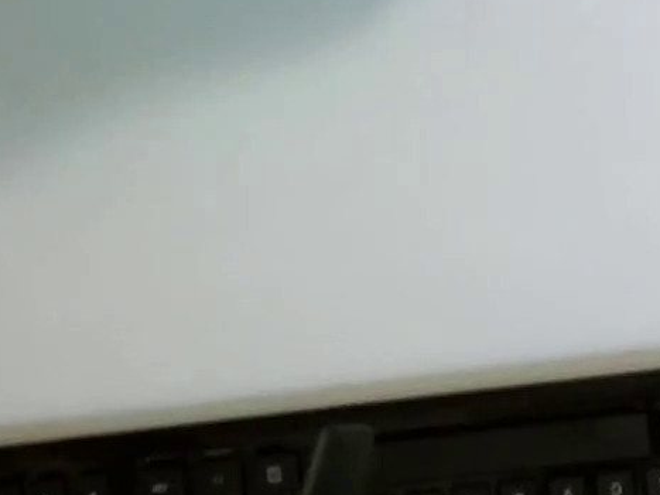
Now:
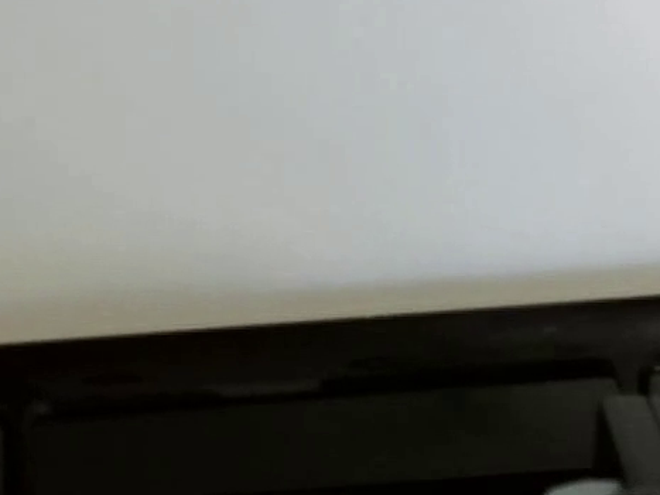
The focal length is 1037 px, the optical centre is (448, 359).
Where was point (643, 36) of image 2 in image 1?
[658, 225]
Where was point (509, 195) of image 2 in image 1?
[590, 314]
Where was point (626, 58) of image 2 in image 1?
[650, 238]
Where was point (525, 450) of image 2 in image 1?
[606, 449]
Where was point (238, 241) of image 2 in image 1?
[452, 344]
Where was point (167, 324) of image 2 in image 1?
[420, 388]
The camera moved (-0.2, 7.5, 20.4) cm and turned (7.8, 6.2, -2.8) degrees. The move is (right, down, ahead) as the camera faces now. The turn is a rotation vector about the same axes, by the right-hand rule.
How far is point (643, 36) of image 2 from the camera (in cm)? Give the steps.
Same point in image 1: (658, 225)
Lens distortion: small
With the camera's turn undone = (658, 225) rotated by (-7.8, -6.2, 2.8) degrees = (545, 375)
Disparity in y = 375 - 36 = 339 px
Pixels from centre = 375 - 359 = 16 px
Depth = (focal length * move down - pixels from centre * move ahead) / disparity = (1037 * 7.5 - 16 * 20.4) / 339 = (7777.5 - 326.4) / 339 = 7451.1 / 339 = 22.0 cm
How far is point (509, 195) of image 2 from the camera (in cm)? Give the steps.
Same point in image 1: (590, 314)
Lens distortion: small
With the camera's turn undone = (590, 314) rotated by (-7.8, -6.2, 2.8) degrees = (476, 460)
Disparity in y = 460 - 195 = 265 px
Pixels from centre = 460 - 359 = 101 px
Depth = (focal length * move down - pixels from centre * move ahead) / disparity = (1037 * 7.5 - 101 * 20.4) / 265 = (7777.5 - 2060.4) / 265 = 5717.1 / 265 = 21.6 cm
